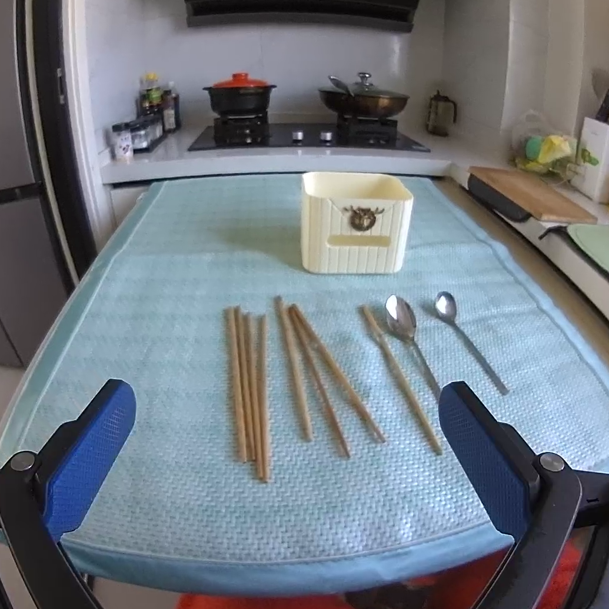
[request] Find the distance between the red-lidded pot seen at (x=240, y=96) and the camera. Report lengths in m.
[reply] 1.048 metres
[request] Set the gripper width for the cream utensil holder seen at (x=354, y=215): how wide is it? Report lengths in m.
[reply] 0.160 metres
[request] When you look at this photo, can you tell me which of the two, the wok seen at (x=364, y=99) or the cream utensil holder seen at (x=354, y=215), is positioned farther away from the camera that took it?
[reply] the wok
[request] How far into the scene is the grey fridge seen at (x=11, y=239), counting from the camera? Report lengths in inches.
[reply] 36.7 inches
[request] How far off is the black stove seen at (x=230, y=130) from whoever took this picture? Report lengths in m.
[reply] 1.111 metres
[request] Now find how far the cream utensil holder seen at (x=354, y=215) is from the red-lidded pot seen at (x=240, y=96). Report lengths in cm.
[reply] 77.6 centimetres
